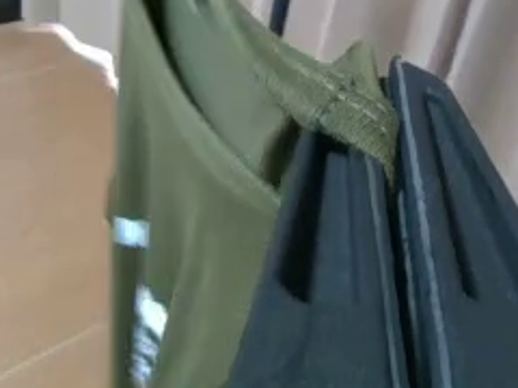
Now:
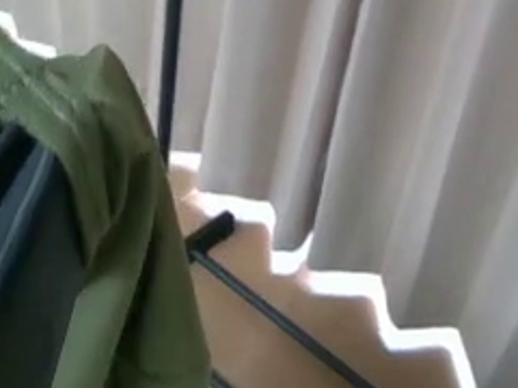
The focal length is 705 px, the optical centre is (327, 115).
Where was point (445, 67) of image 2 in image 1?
out of view
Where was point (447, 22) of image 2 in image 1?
out of view
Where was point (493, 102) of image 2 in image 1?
out of view
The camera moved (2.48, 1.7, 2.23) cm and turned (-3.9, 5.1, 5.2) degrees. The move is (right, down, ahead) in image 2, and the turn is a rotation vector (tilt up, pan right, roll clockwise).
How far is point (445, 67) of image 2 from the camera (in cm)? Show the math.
Same point in image 1: out of view, so can't triangulate
Estimated depth ≈ 93.0 cm
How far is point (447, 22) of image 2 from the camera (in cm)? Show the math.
Same point in image 1: out of view, so can't triangulate
Estimated depth ≈ 90.8 cm
